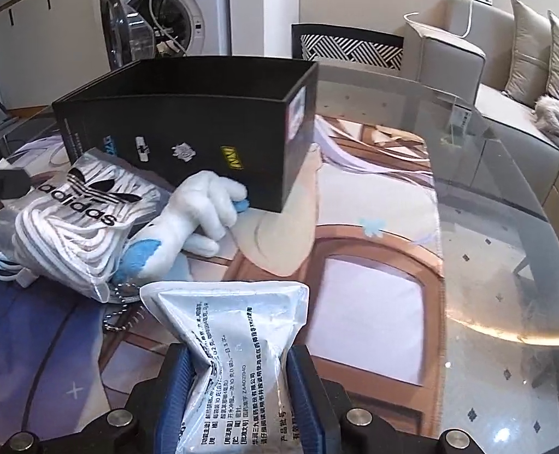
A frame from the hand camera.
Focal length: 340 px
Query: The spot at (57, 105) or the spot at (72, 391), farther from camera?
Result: spot at (57, 105)
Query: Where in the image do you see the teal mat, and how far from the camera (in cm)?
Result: no teal mat visible
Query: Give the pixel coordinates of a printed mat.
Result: (359, 277)
